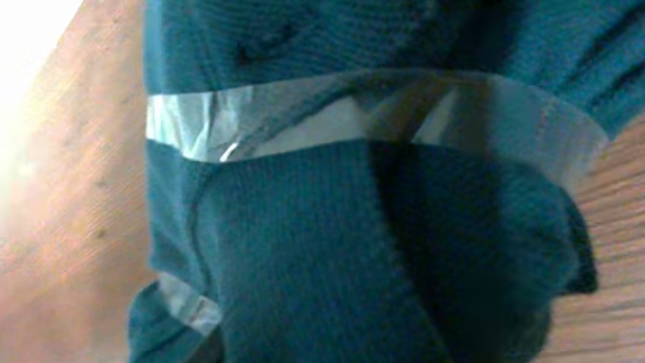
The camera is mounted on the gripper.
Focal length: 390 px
Seen from the camera, the spot at pixel x=76, y=153 lies at a depth of 25.2 centimetres.
From the viewpoint of this photo, the spot at pixel x=37, y=12 is 23.2 centimetres away.
A string stretched from the spot at pixel x=615, y=204 to the spot at pixel x=596, y=179 would measure 0.7 centimetres.
The z-distance from the camera to the spot at pixel x=139, y=131 is 20.8 centimetres.
The spot at pixel x=37, y=12 and the spot at pixel x=76, y=153 sit about 9.0 centimetres from each other.
In this image, the depth of the spot at pixel x=589, y=211 is roughly 10.0 centimetres.
In camera coordinates, the spot at pixel x=615, y=204 has a depth of 9.7 centimetres.
